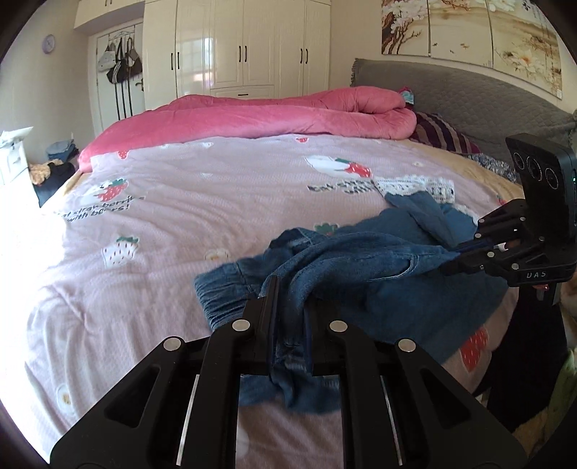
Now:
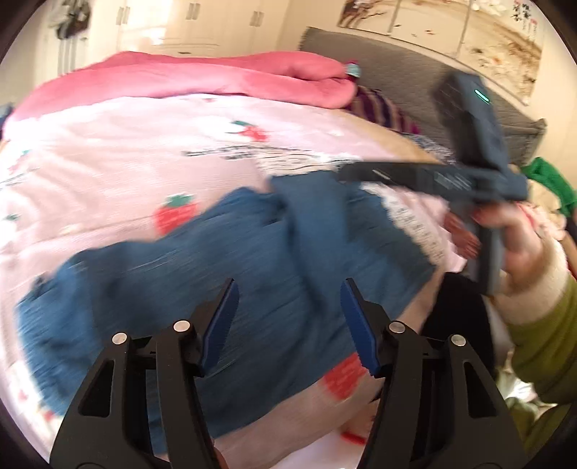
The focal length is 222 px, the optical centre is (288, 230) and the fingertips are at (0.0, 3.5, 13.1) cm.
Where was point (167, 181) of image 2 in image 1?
[305, 213]
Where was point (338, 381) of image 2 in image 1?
[470, 352]
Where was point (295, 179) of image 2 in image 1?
[417, 199]
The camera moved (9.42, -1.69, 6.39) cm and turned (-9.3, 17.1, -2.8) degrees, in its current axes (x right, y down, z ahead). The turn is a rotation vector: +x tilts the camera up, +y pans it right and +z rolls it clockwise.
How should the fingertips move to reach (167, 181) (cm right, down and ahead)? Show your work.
Same point in image 1: (305, 213)
Lens distortion: too large to triangulate
Estimated depth ~ 26.6 cm
Right of the camera ~ -16.4 cm
Down from the camera ~ -6.6 cm
Offset = (right, down, depth) - fingertips = (-16.4, -6.6, 26.6) - (0.0, 3.5, 13.1) = (-16.4, -10.1, 13.5) cm
Would closing now pinch that exact spot? no
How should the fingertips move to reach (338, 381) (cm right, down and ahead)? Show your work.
Same point in image 1: (470, 352)
Lens distortion: too large to triangulate
Estimated depth ~ 15.8 cm
Right of the camera ~ 4.4 cm
Down from the camera ~ 13.3 cm
Offset = (right, down, depth) - fingertips = (4.4, 13.3, 15.8) - (0.0, 3.5, 13.1) = (4.4, 9.8, 2.7) cm
Would closing now pinch that exact spot? no
